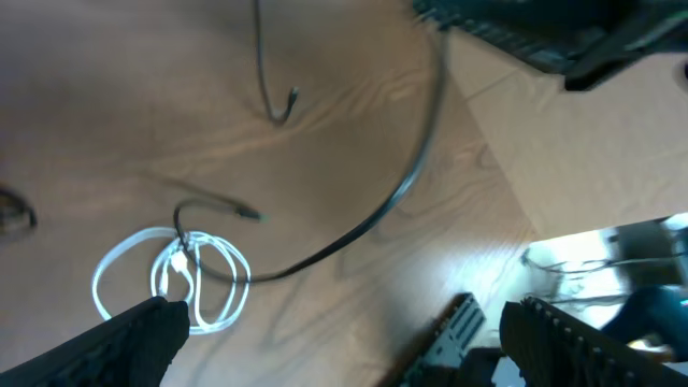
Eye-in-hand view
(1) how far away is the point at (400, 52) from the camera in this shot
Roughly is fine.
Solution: ~0.77 meters.
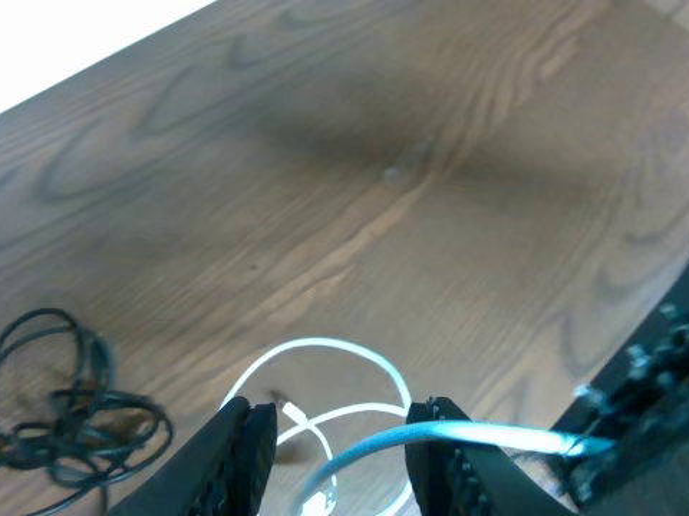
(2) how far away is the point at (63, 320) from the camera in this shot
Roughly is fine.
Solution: ~0.37 meters.
